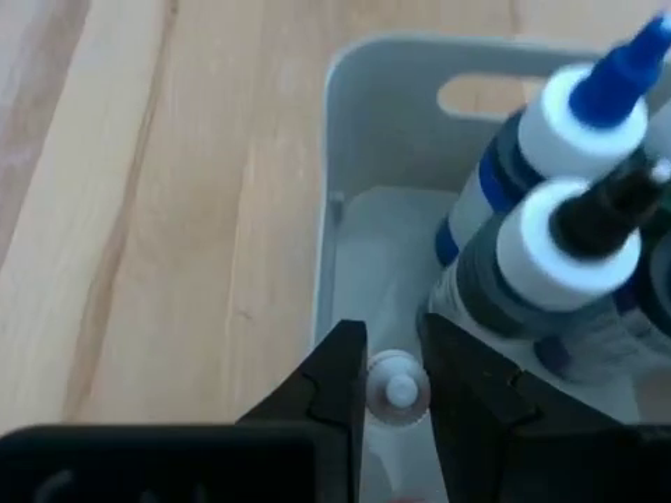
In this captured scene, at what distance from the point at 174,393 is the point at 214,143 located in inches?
4.52

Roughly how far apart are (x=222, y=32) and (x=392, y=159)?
0.13m

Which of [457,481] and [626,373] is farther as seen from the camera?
[626,373]

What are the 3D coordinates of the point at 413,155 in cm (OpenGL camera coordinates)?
(3.2, 3.9, -18.3)

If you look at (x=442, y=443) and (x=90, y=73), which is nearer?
(x=442, y=443)

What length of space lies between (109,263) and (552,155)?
0.17 meters

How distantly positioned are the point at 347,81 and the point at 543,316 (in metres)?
0.09

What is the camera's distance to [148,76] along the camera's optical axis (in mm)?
232

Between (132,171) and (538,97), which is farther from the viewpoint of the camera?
(132,171)

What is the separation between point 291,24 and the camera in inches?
9.79

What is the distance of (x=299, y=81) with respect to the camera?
9.18 inches

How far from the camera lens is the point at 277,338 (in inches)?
7.16

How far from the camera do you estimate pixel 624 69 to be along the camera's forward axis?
91 millimetres

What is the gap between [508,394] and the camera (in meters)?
0.07

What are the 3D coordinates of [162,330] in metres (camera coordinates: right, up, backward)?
(-0.069, -0.032, -0.182)

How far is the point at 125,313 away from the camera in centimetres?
18.4

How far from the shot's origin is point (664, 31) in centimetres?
8.3
